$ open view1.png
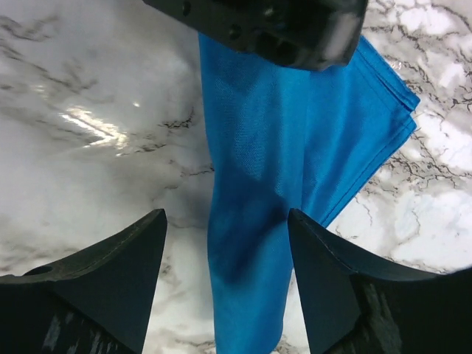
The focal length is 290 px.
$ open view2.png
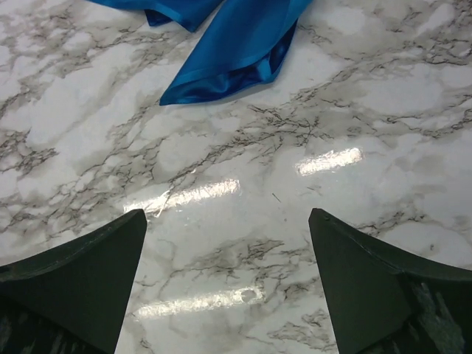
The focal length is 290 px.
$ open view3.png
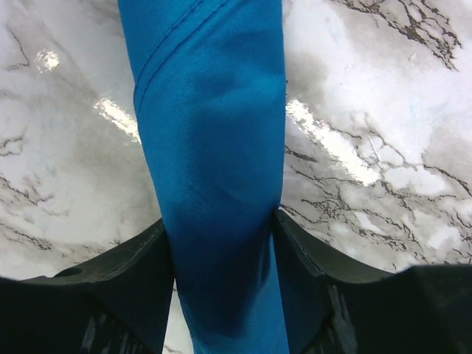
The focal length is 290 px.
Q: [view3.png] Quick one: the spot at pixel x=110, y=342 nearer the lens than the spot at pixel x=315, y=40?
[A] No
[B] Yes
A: B
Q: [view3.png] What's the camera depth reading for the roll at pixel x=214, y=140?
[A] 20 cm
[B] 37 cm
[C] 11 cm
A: C
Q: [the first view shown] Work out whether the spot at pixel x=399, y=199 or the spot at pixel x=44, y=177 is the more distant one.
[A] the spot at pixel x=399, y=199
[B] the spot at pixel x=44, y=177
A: A
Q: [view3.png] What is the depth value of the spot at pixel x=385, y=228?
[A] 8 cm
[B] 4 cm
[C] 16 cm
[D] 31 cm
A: C
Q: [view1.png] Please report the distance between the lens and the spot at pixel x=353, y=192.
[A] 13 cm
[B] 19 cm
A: B
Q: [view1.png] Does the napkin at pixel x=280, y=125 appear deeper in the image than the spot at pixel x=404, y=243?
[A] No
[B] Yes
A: A
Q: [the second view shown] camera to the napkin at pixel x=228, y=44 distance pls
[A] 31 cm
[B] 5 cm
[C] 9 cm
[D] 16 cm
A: A
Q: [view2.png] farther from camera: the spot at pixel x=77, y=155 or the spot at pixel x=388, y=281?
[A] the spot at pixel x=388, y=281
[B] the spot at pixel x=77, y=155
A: B
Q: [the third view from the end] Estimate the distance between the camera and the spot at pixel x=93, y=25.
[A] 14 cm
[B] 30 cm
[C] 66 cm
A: A
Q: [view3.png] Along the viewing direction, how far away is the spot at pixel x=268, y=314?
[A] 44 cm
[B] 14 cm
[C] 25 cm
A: B
